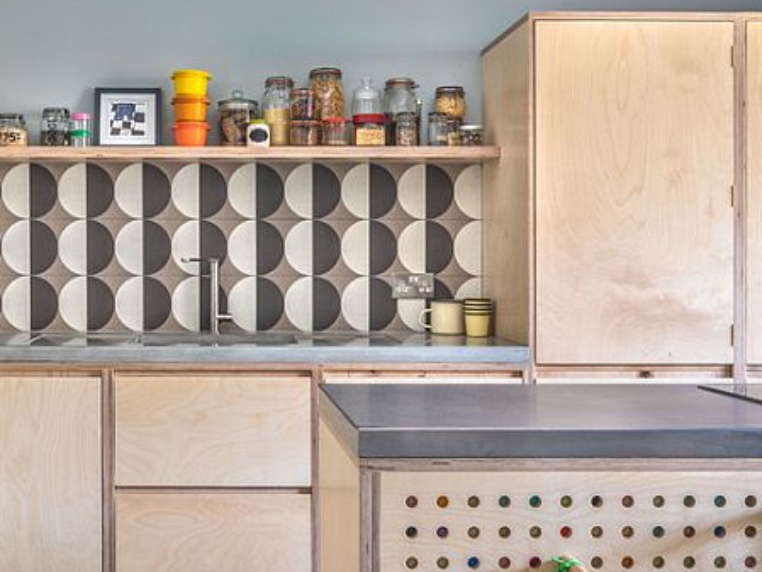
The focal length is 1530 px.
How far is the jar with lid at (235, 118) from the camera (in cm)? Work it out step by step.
Edge pixels: (237, 91), (237, 146)
Real size ≈ 17.5 cm
Size in the image = 146 − 91 = 55 px
Depth = focal length × real size ÷ size in the image = 1530 × 17.5 ÷ 55 = 486.8 cm
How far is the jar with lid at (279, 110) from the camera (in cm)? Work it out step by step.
Edge pixels: (278, 76), (273, 145)
Real size ≈ 22.3 cm
Size in the image = √((278 − 273)² + (145 − 76)²) = 69 px
Depth = focal length × real size ÷ size in the image = 1530 × 22.3 ÷ 69 = 494.5 cm
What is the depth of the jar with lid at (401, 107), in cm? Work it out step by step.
Edge pixels: (401, 77), (401, 146)
Real size ≈ 22.3 cm
Size in the image = 146 − 77 = 69 px
Depth = focal length × real size ÷ size in the image = 1530 × 22.3 ÷ 69 = 494.5 cm
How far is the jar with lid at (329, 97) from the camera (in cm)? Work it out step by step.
Edge pixels: (324, 67), (330, 120)
Real size ≈ 17.2 cm
Size in the image = √((330 − 324)² + (120 − 67)²) = 53 px
Depth = focal length × real size ÷ size in the image = 1530 × 17.2 ÷ 53 = 496.5 cm
